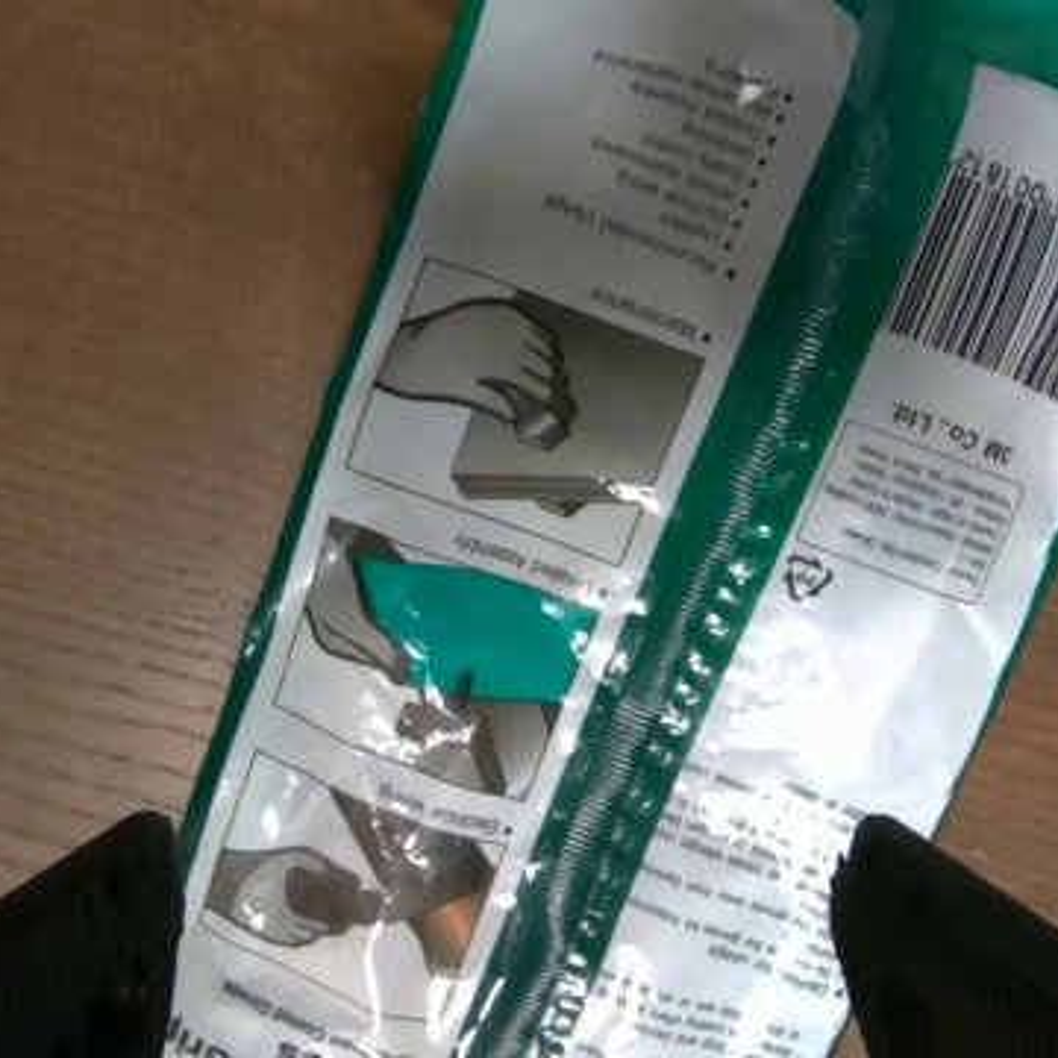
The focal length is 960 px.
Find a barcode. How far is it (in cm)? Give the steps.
Position in the image: (1006, 289)
Opposite edges: (979, 365), (1043, 207)
Size in the image = √((1043 − 979)² + (365 − 207)²) = 170 px
Physical size ≈ 2.7 cm
Distance = focal length × physical size / size in the image = 960 × 2.7 / 170 = 15.2 cm
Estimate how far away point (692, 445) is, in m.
0.16
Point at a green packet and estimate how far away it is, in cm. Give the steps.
Position in the image: (803, 251)
Opposite edges: (326, 400), (1025, 638)
Size in the image = √((1025 − 326)² + (638 − 400)²) = 738 px
Physical size ≈ 13.1 cm
Distance = focal length × physical size / size in the image = 960 × 13.1 / 738 = 17.0 cm
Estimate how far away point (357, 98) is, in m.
0.17
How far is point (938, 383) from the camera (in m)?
0.16
